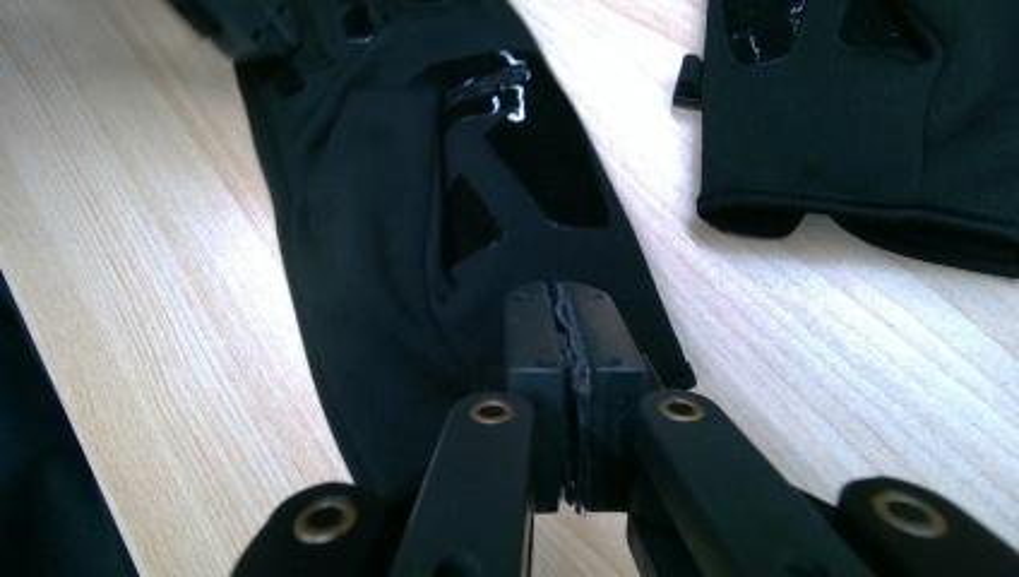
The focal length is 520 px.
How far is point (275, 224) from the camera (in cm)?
17.2
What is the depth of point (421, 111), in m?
0.170
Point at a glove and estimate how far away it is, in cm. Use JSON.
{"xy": [443, 198], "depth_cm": 16.2}
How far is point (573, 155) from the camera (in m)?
0.156
